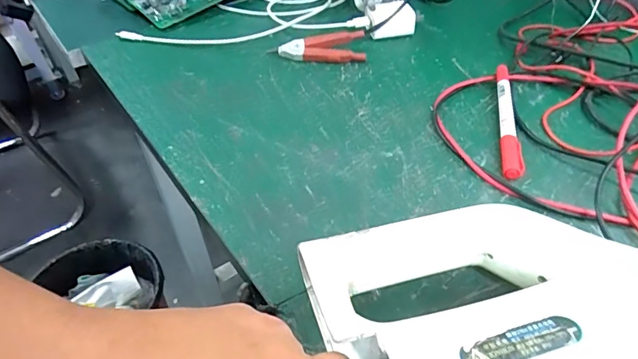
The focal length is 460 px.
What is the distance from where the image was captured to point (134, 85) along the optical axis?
45.7 centimetres

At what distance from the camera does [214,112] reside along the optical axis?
41.1 cm

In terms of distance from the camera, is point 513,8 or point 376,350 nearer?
point 376,350

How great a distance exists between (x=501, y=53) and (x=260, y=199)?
12.11 inches

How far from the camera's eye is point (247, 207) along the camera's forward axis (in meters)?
0.323

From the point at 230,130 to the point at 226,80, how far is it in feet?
0.280

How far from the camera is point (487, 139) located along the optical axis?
36.8cm

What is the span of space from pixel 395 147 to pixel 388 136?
1.4cm

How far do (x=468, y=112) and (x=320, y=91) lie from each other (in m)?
0.134

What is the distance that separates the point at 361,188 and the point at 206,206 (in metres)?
0.111

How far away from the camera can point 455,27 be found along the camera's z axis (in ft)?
1.711

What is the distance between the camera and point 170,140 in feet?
1.268

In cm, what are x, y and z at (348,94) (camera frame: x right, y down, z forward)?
(2.8, -7.9, 42.6)

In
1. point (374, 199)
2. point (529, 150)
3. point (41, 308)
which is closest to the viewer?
point (41, 308)

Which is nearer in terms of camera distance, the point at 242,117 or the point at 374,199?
the point at 374,199

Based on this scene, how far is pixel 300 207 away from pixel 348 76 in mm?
182

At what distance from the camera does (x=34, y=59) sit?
210.3cm

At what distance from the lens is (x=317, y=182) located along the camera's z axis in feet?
1.112

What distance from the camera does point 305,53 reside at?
0.475 metres

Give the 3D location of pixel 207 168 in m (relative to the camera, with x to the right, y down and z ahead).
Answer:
(-0.086, -0.009, 0.354)

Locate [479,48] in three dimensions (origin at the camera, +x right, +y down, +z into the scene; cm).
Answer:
(16.8, -13.7, 48.0)

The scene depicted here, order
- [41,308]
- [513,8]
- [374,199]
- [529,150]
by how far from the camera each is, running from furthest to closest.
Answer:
1. [513,8]
2. [529,150]
3. [374,199]
4. [41,308]

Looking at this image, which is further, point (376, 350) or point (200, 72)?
point (200, 72)
